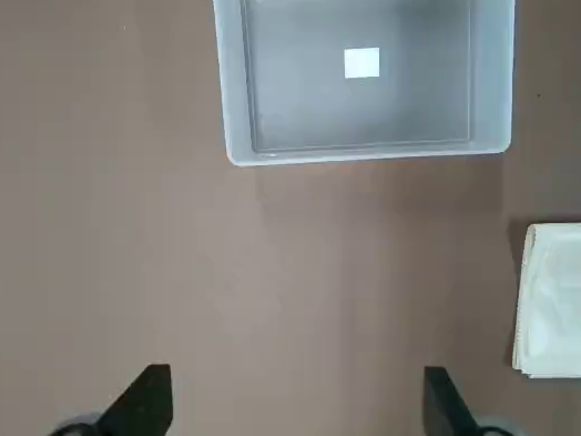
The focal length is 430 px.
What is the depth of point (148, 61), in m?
0.565
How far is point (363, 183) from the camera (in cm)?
59.1
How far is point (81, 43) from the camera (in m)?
0.562
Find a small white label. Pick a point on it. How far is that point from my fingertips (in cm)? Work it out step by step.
Where the fingertips would meet: pixel (300, 373), depth ≈ 15.6 cm
Small white label: pixel (362, 61), depth ≈ 56.3 cm
Forward = object depth − fingertip depth = 56.3 − 15.6 = 40.7 cm
Right of the fingertips ≈ 5.9 cm
Down from the fingertips ≈ -27.6 cm
Distance = √(forward² + right² + down²) = √(40.7² + 5.9² + (-27.6)²) = 49.5 cm
